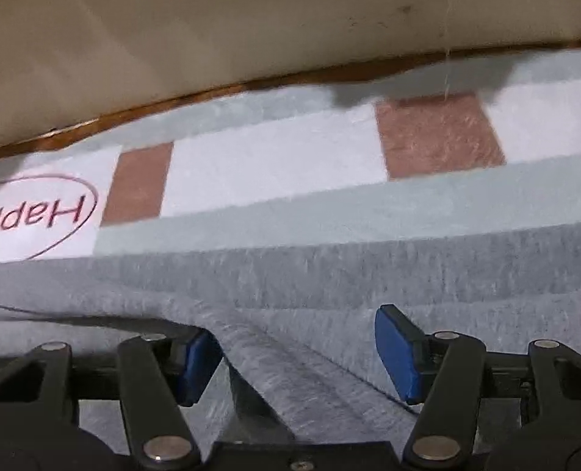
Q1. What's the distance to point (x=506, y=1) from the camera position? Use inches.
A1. 9.5 inches from the camera.

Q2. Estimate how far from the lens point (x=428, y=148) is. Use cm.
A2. I'd say 24.1 centimeters.

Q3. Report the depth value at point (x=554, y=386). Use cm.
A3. The camera is 6.9 centimeters from point (x=554, y=386).

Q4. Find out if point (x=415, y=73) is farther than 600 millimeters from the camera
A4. Nope

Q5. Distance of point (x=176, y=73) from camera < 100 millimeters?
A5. Nope

